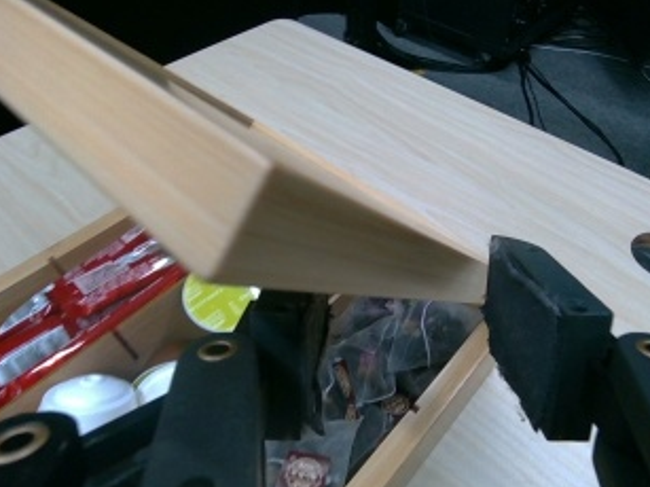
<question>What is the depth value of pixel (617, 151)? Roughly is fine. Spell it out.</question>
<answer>One hundred thirty-six centimetres</answer>
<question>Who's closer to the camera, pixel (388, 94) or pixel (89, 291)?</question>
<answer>Pixel (89, 291)</answer>
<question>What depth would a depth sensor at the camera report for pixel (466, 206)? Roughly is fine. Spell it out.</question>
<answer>Thirty-nine centimetres</answer>
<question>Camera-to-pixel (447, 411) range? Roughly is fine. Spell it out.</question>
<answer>Twenty-two centimetres</answer>
